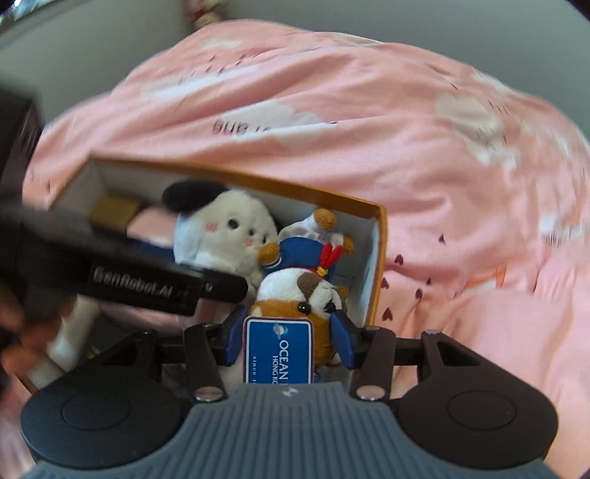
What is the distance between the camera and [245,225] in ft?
0.615

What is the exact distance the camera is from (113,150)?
0.333 m

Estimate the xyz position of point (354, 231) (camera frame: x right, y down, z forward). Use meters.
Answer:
(0.049, -0.013, 0.209)

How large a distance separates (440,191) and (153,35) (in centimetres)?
186.1

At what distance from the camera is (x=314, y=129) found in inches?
12.62

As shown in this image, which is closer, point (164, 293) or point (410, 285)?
point (164, 293)

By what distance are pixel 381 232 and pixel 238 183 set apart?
0.367 ft

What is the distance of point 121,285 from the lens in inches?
3.88

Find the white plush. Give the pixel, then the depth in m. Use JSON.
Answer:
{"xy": [225, 231], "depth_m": 0.179}

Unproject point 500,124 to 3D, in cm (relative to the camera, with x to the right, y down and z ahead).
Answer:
(42.3, -25.0, 39.4)

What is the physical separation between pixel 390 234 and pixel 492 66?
1.801 m

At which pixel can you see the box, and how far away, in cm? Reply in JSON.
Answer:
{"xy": [379, 258], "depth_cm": 16.6}

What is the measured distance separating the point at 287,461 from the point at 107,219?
0.966 feet

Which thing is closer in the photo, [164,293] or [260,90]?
[164,293]

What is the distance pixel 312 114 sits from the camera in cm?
34.8

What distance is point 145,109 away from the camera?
0.351 m

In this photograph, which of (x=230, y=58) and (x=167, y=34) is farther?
(x=167, y=34)

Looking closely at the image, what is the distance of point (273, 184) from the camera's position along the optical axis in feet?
0.653

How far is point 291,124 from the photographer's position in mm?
348
